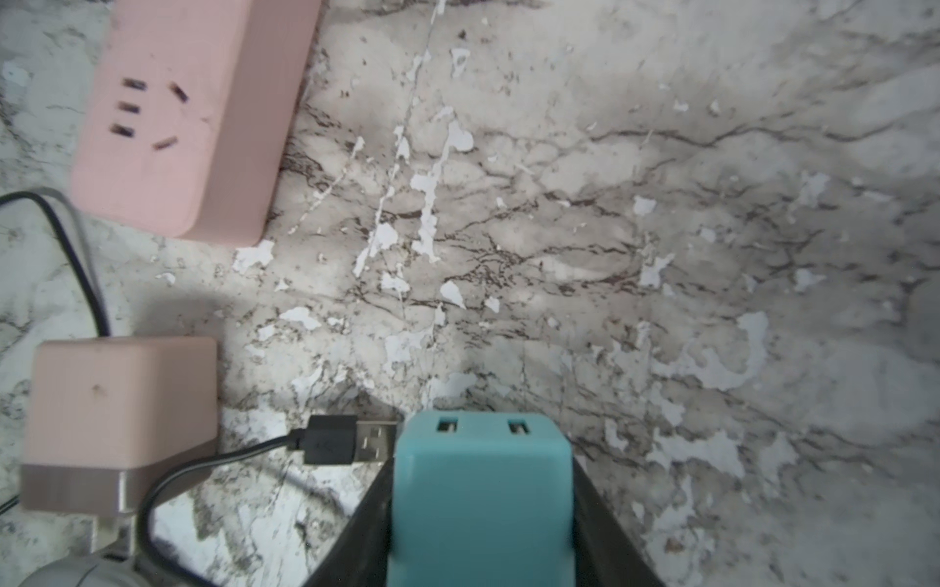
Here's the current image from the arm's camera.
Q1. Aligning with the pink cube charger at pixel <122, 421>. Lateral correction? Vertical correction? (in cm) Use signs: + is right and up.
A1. [-9.6, +1.8]

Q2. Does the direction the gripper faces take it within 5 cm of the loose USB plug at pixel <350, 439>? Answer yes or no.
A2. Yes.

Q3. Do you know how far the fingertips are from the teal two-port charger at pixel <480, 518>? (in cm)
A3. 2.8

